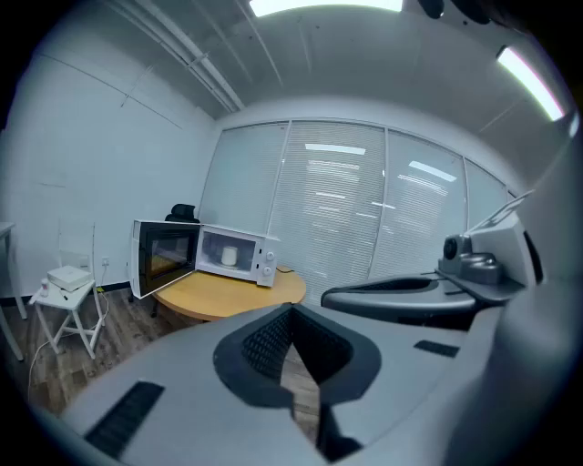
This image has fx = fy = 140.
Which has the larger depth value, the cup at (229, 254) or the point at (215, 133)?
point at (215, 133)
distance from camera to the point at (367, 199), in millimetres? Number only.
1220
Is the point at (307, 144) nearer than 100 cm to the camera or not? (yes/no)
No
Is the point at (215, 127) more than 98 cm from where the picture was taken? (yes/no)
Yes
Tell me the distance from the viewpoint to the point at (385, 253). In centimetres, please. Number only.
114.2
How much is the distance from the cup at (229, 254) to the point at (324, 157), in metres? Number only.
1.335
